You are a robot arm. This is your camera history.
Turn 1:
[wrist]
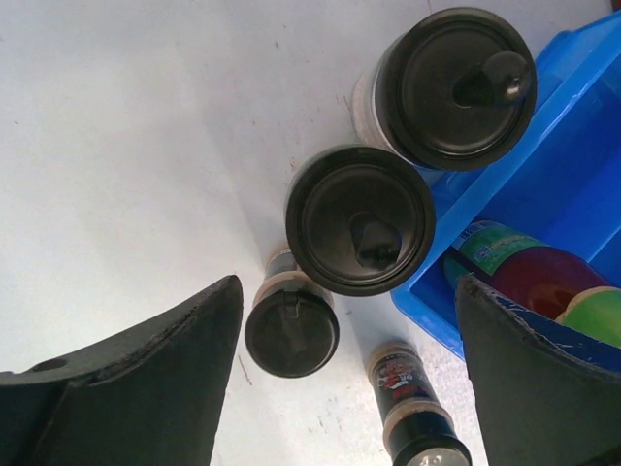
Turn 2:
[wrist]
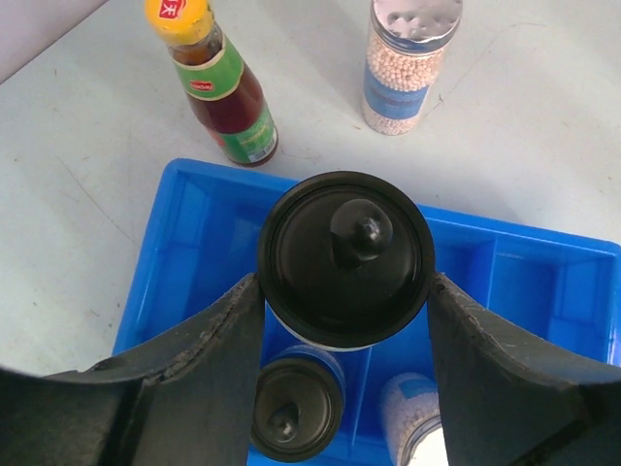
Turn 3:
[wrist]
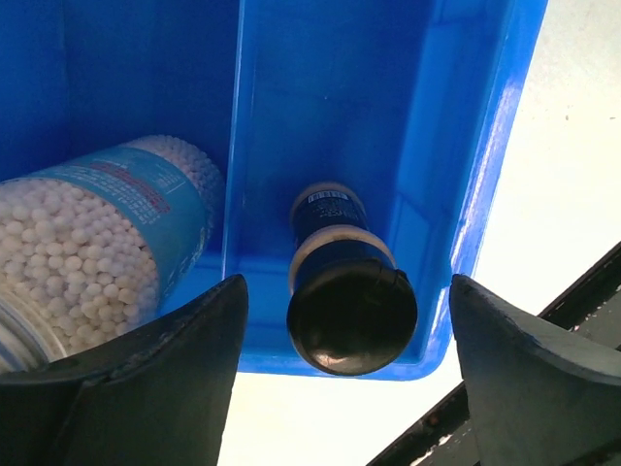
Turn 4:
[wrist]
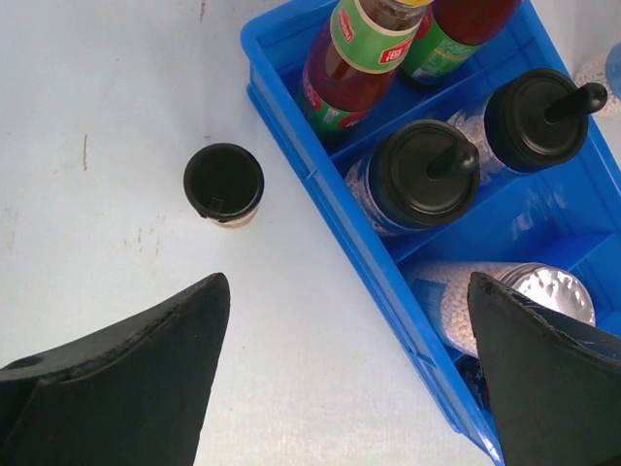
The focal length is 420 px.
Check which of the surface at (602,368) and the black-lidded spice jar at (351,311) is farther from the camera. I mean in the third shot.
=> The black-lidded spice jar at (351,311).
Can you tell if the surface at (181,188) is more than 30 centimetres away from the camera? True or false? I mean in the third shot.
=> False.
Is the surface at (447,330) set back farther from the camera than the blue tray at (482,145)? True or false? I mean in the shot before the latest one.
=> True.
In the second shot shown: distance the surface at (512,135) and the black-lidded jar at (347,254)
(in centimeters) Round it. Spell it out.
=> Thirty-five centimetres.
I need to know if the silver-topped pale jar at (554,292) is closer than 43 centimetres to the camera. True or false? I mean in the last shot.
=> True.
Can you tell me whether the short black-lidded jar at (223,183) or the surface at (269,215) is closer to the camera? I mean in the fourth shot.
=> The short black-lidded jar at (223,183).
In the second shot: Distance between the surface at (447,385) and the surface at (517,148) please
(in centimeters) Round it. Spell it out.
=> Thirty-five centimetres.
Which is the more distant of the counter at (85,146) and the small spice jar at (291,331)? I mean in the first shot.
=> The counter.
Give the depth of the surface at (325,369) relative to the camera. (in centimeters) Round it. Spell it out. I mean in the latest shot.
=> Thirty-three centimetres.
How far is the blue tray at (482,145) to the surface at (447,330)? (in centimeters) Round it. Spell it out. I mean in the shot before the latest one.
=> Seven centimetres.
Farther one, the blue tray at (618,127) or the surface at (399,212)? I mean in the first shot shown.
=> The blue tray at (618,127).
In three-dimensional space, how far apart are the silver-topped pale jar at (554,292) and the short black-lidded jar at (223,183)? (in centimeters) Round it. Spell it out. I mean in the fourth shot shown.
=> Eighteen centimetres.
